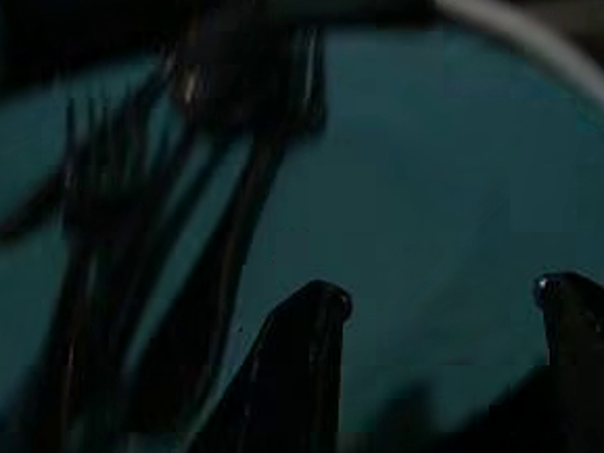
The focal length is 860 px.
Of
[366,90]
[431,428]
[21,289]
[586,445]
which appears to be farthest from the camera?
[366,90]

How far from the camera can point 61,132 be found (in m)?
0.283

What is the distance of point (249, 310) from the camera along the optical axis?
191mm

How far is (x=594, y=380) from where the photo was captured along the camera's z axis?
0.279 feet

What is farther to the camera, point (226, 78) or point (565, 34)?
point (565, 34)

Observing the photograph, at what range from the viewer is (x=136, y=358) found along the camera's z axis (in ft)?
0.593

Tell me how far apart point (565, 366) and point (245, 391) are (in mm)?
37

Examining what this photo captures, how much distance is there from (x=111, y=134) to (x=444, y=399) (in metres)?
0.172

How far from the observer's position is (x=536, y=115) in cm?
21.8

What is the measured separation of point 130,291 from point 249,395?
12.4 centimetres

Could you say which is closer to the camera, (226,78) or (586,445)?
(586,445)

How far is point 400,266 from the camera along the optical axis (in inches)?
7.38

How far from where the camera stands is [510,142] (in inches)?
8.40

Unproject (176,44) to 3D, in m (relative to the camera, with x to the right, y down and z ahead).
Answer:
(-0.042, -0.062, 0.293)

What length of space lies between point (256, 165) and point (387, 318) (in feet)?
0.295

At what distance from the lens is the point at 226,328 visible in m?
0.186

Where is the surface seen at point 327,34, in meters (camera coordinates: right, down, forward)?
(0.009, -0.067, 0.297)

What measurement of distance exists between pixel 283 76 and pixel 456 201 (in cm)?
9.8

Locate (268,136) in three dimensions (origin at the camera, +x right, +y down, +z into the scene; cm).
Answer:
(-0.9, -2.7, 25.9)

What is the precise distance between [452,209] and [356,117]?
0.071 m

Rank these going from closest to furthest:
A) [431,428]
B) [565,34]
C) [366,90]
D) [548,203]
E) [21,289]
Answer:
1. [431,428]
2. [548,203]
3. [21,289]
4. [366,90]
5. [565,34]

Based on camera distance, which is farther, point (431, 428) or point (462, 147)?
point (462, 147)

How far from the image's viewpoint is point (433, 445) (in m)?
0.123
